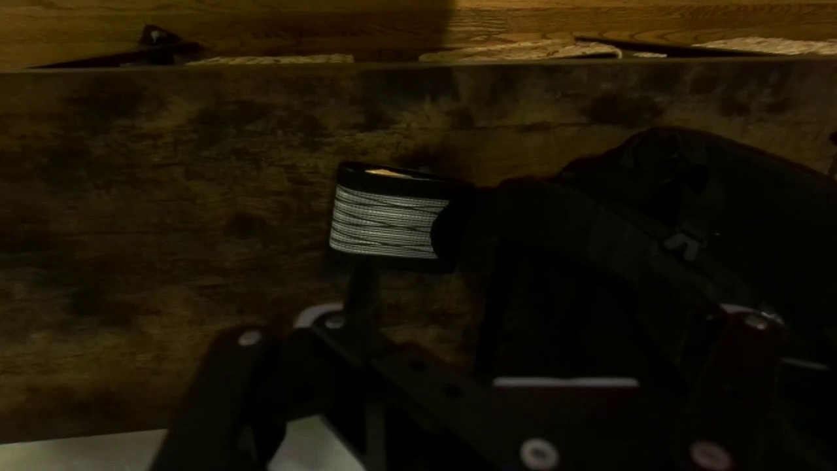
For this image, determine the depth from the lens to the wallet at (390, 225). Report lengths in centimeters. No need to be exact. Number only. 43
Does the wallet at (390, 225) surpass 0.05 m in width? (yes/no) Yes.
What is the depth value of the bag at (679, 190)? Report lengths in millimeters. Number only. 333
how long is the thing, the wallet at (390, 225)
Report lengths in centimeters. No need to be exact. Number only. 12
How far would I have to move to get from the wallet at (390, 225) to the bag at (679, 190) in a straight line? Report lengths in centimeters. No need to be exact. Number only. 23
